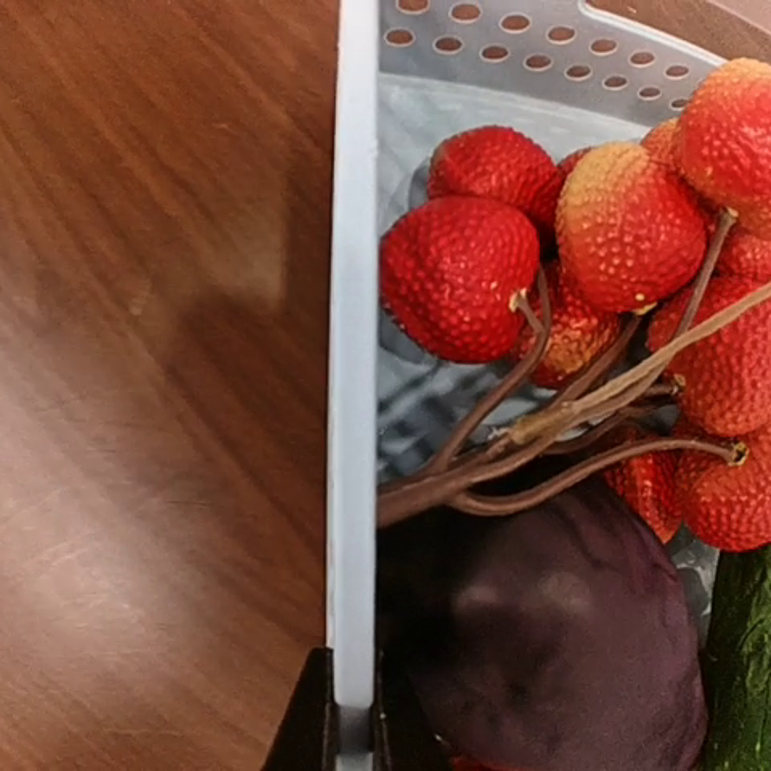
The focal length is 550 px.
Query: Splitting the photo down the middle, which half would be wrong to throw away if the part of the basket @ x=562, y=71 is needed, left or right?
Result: Right
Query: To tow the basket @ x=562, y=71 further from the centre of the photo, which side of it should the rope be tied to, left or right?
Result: Right
